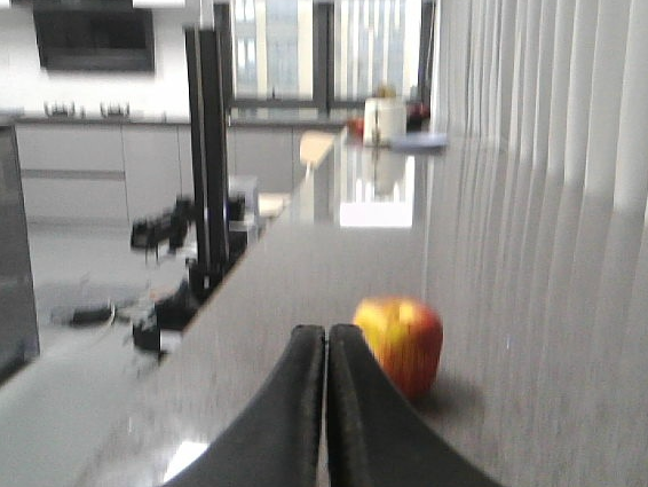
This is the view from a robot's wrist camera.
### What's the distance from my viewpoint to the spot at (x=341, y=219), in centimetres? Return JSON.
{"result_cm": 102.0}

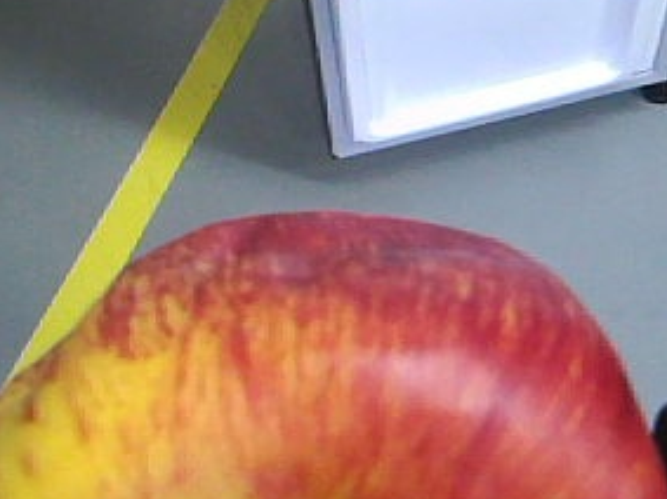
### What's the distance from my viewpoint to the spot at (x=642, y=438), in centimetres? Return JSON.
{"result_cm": 10.4}

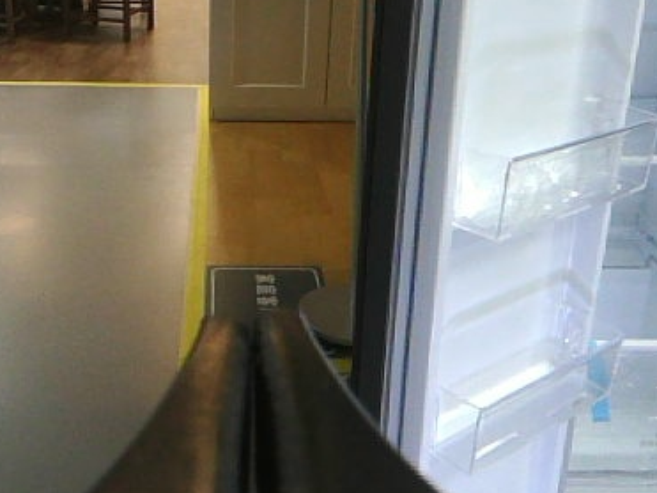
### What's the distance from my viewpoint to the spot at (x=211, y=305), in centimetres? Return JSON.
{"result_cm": 214.6}

